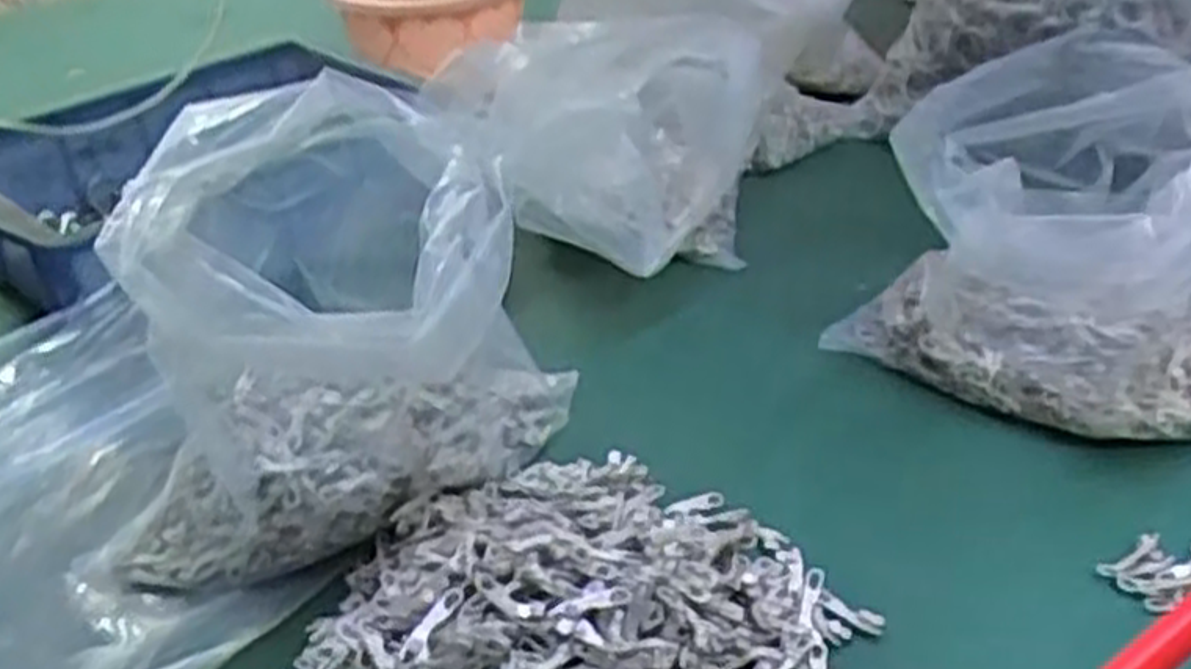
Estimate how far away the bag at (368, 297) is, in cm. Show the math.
Edge pixels: (328, 67), (328, 556)
Real size ≈ 18.9 cm
Size in pixels = 556 - 67 = 489 px
Focal length ≈ 1180 px
Depth = focal length * real size / size in pixels = 1180 * 18.9 / 489 = 45.6 cm
